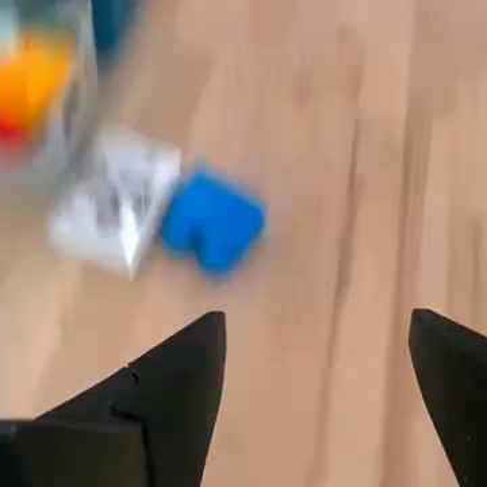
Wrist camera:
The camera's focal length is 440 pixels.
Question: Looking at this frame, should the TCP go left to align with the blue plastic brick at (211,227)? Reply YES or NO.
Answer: YES.

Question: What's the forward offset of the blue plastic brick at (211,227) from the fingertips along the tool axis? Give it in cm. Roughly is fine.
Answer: The forward distance from the fingertips along the tool axis to the blue plastic brick at (211,227) is 20 cm.

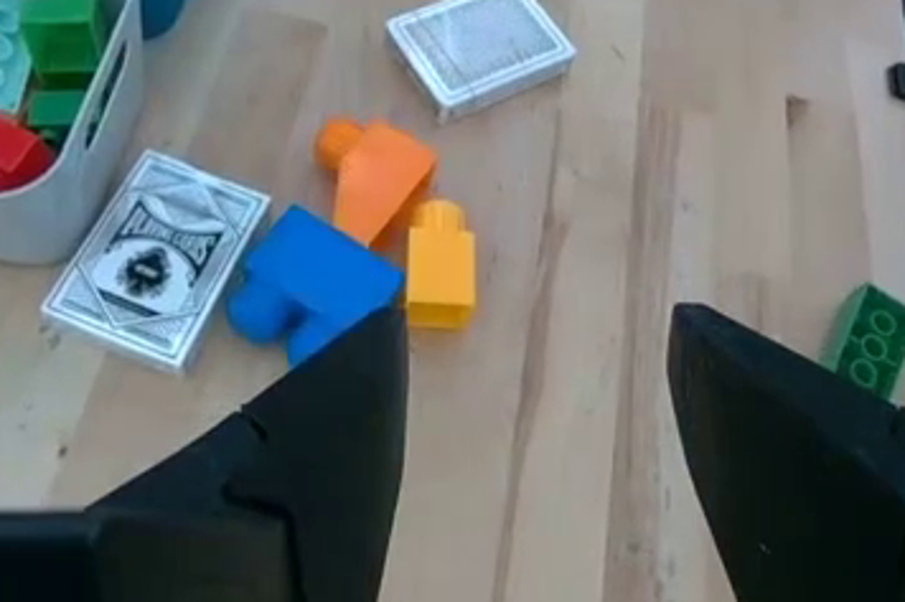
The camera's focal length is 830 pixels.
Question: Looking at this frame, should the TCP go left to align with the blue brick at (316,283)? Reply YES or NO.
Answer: YES.

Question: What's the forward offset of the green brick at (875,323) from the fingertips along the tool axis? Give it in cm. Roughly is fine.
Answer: The forward distance from the fingertips along the tool axis to the green brick at (875,323) is 27 cm.

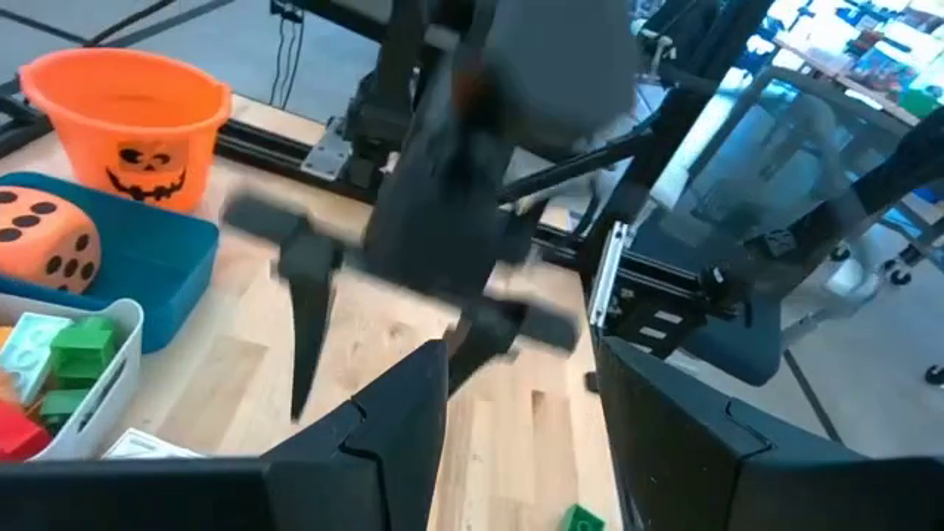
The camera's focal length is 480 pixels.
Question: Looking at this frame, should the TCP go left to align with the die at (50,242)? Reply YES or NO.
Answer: YES.

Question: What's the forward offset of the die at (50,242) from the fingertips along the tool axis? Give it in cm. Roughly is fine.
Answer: The forward distance from the fingertips along the tool axis to the die at (50,242) is 26 cm.

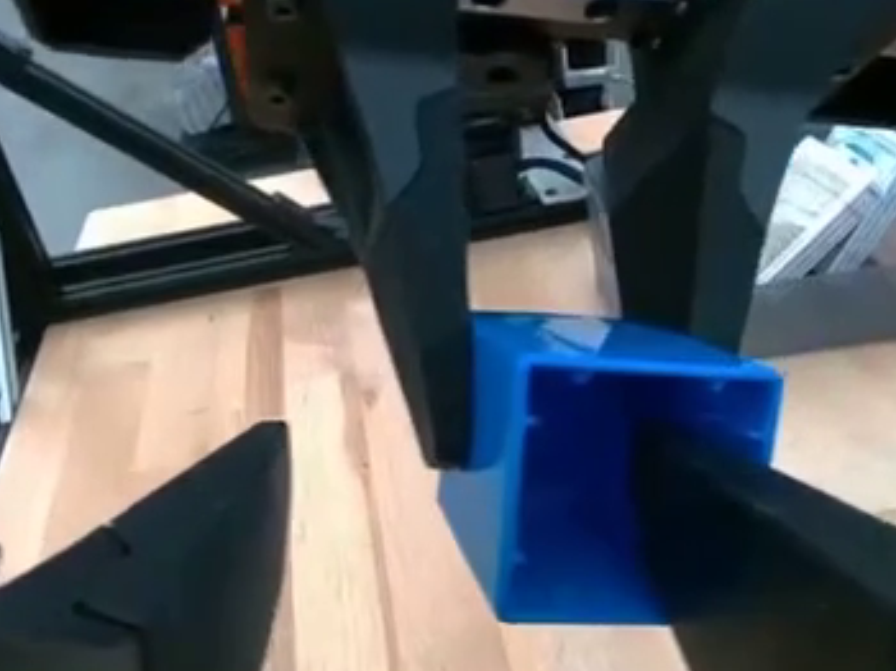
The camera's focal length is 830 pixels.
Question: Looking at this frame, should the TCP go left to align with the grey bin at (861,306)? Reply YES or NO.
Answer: NO.

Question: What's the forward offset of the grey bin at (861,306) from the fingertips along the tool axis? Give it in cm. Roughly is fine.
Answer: The forward distance from the fingertips along the tool axis to the grey bin at (861,306) is 34 cm.

